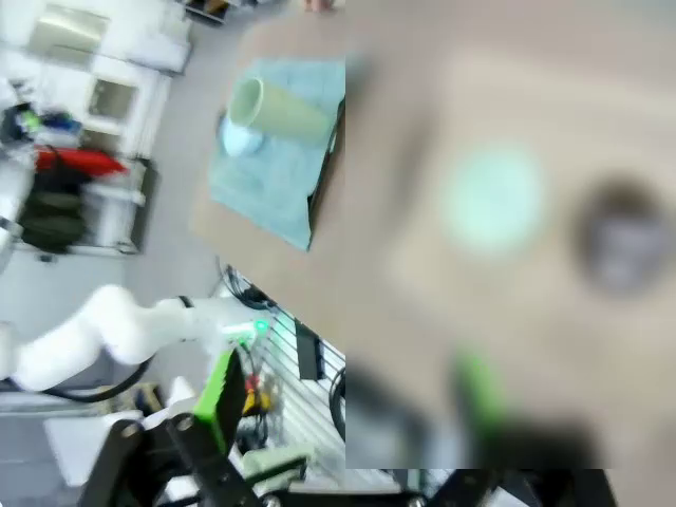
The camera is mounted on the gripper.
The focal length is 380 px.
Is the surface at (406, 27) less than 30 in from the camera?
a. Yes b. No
a

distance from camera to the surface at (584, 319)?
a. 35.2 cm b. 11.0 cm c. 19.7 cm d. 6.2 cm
a

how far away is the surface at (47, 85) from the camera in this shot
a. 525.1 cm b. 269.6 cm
b

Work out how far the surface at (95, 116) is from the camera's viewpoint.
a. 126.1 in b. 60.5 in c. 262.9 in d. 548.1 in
a

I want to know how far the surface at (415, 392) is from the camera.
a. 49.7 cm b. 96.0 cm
a

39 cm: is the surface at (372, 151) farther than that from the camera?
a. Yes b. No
a

